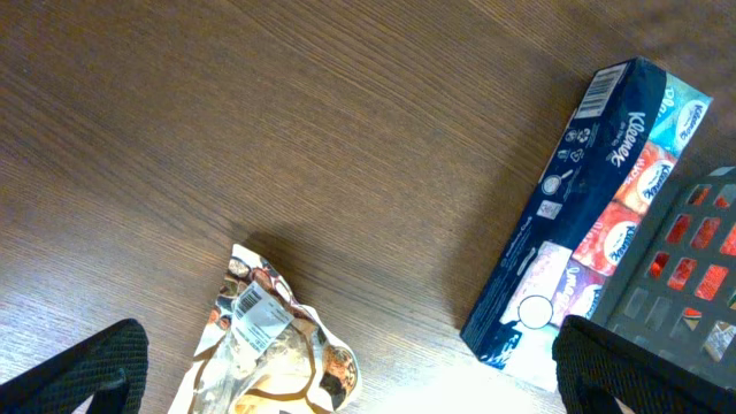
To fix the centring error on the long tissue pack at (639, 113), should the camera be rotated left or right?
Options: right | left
right
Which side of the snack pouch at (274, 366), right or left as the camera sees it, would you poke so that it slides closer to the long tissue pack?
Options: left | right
left
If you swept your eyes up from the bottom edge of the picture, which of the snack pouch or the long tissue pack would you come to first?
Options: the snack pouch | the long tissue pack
the snack pouch
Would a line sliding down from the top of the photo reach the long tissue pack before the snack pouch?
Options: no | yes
yes
